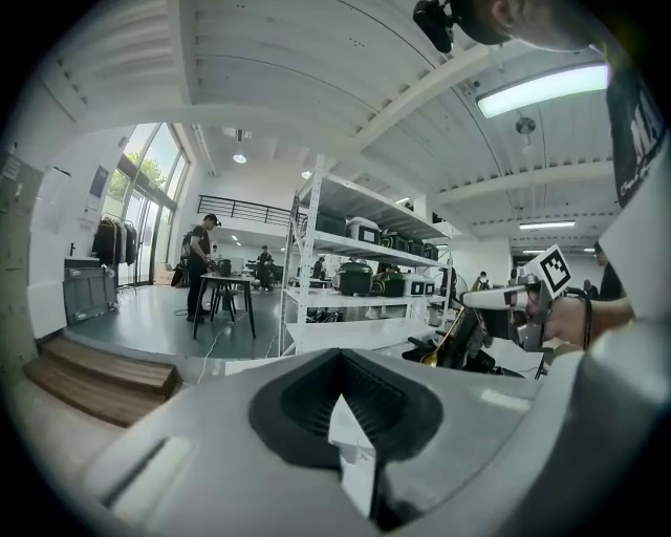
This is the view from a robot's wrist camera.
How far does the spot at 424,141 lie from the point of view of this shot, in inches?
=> 57 inches
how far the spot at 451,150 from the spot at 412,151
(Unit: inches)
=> 20 inches
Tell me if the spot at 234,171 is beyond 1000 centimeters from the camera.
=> no
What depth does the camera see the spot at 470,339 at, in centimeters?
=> 104 centimeters
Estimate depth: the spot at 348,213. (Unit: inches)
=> 63 inches
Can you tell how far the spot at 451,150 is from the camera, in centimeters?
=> 147 centimeters
